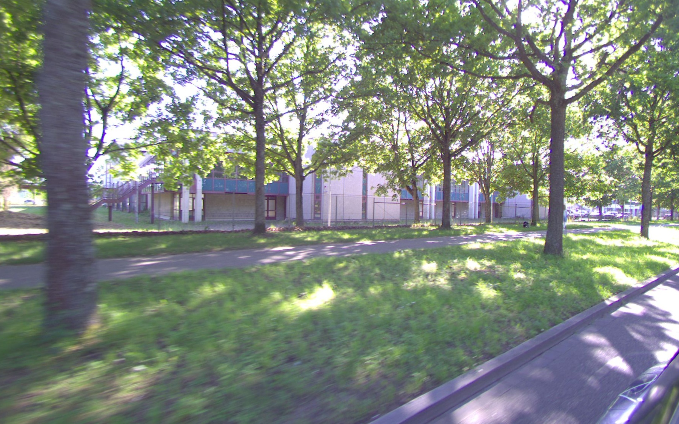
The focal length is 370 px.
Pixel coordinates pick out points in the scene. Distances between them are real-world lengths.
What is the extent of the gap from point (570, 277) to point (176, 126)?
1678 centimetres

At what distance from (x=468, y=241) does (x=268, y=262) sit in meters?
8.61

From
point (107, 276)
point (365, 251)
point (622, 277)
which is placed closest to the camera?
point (107, 276)

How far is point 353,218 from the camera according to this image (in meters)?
37.9

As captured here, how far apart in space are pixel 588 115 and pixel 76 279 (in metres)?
20.7

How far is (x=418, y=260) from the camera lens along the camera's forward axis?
904 cm

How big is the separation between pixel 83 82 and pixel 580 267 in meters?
10.0

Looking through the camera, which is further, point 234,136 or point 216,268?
point 234,136

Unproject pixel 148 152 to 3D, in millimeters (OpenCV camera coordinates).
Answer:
(-9288, -2754, 17942)

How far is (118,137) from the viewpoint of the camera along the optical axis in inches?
632

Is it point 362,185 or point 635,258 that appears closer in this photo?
point 635,258

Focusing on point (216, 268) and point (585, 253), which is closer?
point (216, 268)

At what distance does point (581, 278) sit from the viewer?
765cm

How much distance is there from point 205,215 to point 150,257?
29.3 m

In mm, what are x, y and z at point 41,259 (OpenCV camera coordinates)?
(-6067, 935, 7479)

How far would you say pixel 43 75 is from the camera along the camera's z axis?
3194 mm

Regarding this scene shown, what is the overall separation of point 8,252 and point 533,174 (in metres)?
31.6

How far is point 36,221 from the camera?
2230cm

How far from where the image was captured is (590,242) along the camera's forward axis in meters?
15.9

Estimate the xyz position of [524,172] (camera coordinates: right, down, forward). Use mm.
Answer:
(15812, -3234, 32467)

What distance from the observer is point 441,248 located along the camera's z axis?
11.5m

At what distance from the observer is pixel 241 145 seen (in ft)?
61.9

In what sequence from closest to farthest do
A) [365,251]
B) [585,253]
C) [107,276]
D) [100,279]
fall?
[100,279] < [107,276] < [365,251] < [585,253]
